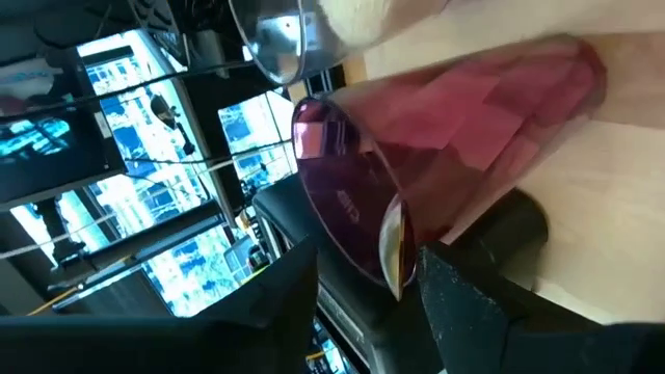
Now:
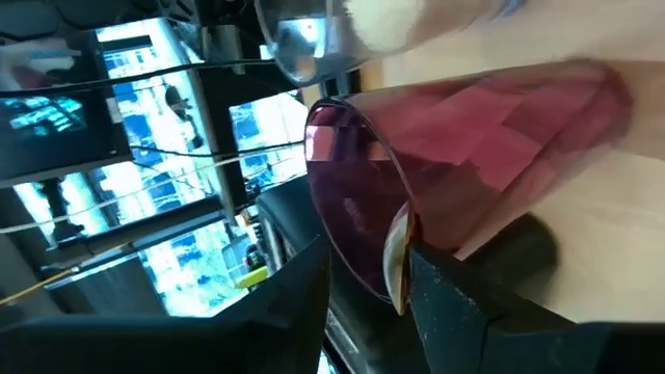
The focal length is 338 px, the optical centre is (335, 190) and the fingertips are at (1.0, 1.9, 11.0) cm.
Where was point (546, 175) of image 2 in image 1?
[528, 150]
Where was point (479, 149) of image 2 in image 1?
[460, 132]
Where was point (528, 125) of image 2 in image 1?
[507, 103]
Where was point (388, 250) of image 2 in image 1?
[384, 238]
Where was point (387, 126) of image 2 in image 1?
[370, 119]
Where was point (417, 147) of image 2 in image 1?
[401, 136]
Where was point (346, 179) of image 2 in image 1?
[337, 172]
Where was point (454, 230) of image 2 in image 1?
[442, 212]
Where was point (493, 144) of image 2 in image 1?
[473, 126]
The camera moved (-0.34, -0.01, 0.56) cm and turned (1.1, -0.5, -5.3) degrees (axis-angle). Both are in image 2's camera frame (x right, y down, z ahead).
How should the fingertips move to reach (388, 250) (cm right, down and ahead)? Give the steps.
In image 1: (384, 238)
Lens distortion: small
With the camera's turn undone = (384, 238) rotated by (-1.1, 0.5, 5.3) degrees = (382, 249)
Disparity in x = 382 − 388 = -6 px, too small to triangulate
Depth ≈ 11.8 cm
Right of the camera = (x − centre x) × depth / focal length = (388 − 335) × 11.8 / 338 = 1.9 cm
Down from the camera = (y − centre y) × depth / focal length = (250 − 190) × 11.8 / 338 = 2.1 cm
Offset = (right, down, depth) − fingertips = (1.9, 2.1, 11.8) − (1.0, 1.9, 11.0) = (0.9, 0.2, 0.8) cm
If I closed now, would that point be between the fingertips? maybe
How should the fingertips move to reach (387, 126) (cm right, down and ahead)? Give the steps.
In image 1: (370, 119)
Lens distortion: small
With the camera's turn undone = (370, 119) rotated by (-1.1, 0.5, 5.3) degrees = (379, 129)
Disparity in x = 379 − 387 = -8 px, too small to triangulate
Depth ≈ 11.5 cm
Right of the camera = (x − centre x) × depth / focal length = (387 − 335) × 11.5 / 338 = 1.8 cm
Down from the camera = (y − centre y) × depth / focal length = (126 − 190) × 11.5 / 338 = -2.2 cm
Offset = (right, down, depth) − fingertips = (1.8, -2.2, 11.5) − (1.0, 1.9, 11.0) = (0.8, -4.1, 0.5) cm
If I closed now, would that point be between the fingertips? no
